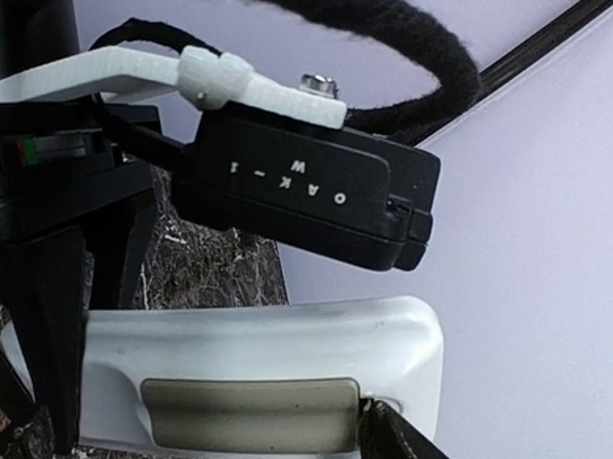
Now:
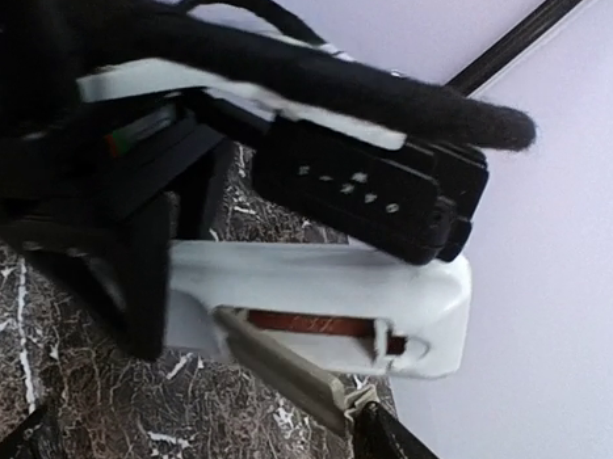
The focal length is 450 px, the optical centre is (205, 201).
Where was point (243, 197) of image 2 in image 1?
[175, 226]
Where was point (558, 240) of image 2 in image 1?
[489, 294]
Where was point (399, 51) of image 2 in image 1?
[348, 97]
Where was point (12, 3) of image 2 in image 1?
moved
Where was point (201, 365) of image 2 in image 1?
hidden
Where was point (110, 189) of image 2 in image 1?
moved
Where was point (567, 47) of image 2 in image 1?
[519, 105]
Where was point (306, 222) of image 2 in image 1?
[239, 256]
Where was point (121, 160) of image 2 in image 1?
moved
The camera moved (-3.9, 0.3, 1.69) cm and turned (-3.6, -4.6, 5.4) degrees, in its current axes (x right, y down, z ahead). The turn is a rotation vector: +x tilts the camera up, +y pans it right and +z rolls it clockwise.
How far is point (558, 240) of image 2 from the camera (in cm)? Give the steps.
Match in image 1: (489, 294)
Lens distortion: too large to triangulate
Depth by eye ≈ 47.5 cm
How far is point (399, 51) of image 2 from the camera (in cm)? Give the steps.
Match in image 1: (348, 97)
Lens distortion: too large to triangulate
Depth by eye ≈ 61.8 cm
